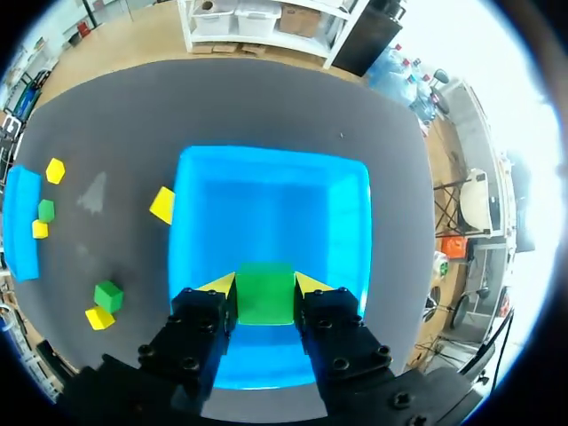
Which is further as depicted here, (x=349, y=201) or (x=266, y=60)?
(x=266, y=60)

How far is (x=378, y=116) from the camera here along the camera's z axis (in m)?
0.26

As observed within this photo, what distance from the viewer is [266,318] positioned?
0.09 m

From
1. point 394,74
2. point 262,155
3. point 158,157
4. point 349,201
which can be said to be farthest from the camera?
point 394,74

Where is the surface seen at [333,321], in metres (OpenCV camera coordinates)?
(0.025, 0.048, 0.066)

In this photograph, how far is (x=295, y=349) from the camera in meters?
0.18

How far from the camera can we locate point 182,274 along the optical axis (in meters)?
0.14

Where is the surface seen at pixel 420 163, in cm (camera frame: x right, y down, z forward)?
(27.6, -8.2, 26.6)

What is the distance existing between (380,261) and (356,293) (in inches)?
4.22

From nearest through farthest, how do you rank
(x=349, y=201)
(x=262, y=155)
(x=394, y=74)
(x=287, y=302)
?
1. (x=287, y=302)
2. (x=262, y=155)
3. (x=349, y=201)
4. (x=394, y=74)

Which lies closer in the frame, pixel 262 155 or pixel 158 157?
pixel 262 155

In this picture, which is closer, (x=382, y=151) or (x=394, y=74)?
(x=382, y=151)

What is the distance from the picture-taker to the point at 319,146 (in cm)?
23.3

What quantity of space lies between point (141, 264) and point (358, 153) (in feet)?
1.06

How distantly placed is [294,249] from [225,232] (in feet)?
0.25

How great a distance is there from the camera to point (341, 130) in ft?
0.80

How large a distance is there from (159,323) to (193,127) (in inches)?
10.16

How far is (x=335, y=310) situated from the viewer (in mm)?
72

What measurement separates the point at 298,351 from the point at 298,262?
11.6 centimetres

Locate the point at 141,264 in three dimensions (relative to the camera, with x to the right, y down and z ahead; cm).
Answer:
(-16.0, 7.0, 18.0)

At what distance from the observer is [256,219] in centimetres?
20.1

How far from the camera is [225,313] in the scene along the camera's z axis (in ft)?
0.25

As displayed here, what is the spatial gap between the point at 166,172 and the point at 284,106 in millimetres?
179
